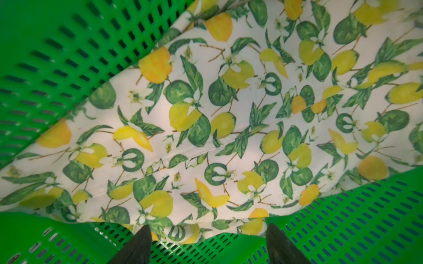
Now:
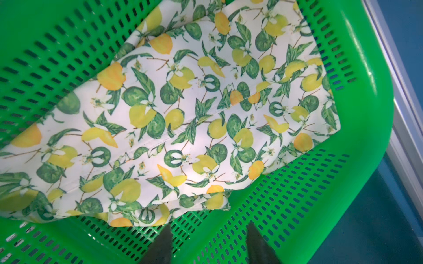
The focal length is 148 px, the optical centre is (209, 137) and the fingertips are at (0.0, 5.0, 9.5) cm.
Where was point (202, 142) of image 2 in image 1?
[251, 156]
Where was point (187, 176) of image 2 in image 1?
[230, 197]
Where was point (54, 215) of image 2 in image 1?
[77, 219]
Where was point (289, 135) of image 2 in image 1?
[356, 158]
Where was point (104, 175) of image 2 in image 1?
[135, 181]
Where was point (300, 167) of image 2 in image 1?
[364, 198]
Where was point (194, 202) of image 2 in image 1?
[229, 225]
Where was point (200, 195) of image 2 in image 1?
[239, 219]
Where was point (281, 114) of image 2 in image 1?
[350, 130]
